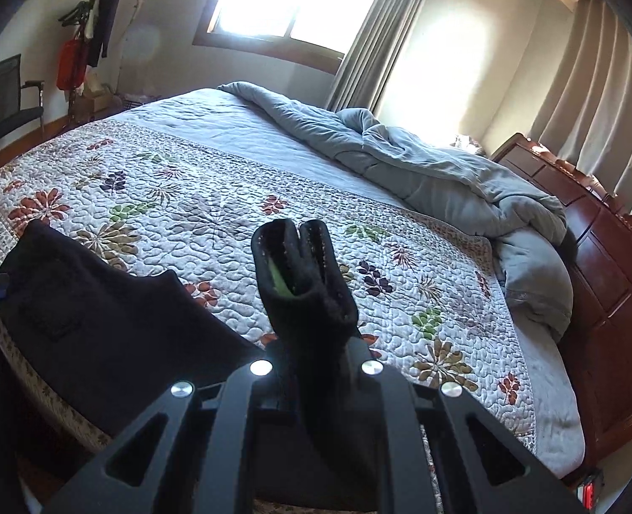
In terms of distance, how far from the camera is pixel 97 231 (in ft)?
1.094

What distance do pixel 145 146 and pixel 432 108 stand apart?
6.367 feet

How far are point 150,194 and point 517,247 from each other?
0.997 m

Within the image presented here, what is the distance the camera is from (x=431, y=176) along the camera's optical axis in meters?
0.779

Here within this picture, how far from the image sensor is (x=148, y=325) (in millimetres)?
270

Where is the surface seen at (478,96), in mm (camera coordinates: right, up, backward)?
(1335, 1315, -1508)

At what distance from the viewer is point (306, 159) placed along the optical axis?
928 mm

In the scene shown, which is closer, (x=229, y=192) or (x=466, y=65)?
(x=229, y=192)

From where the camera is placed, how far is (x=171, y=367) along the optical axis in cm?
24.7

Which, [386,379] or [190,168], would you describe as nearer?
[386,379]

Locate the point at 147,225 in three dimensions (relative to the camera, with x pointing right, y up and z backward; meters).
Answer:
(-0.306, 0.057, -0.395)

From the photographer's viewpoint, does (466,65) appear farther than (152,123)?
Yes

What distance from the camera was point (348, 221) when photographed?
636 millimetres

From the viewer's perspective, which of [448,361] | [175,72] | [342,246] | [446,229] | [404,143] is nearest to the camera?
[448,361]

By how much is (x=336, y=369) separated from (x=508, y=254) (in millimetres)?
806

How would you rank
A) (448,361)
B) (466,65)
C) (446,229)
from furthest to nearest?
(466,65), (446,229), (448,361)

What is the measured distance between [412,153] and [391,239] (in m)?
0.457

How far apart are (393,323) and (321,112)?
1274mm

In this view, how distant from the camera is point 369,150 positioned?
91.2 cm

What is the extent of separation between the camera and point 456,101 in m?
1.567

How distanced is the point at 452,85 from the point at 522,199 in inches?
57.07

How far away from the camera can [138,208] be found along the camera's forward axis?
0.418 meters

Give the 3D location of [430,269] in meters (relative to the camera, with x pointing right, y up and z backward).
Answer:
(0.273, -0.030, -0.578)
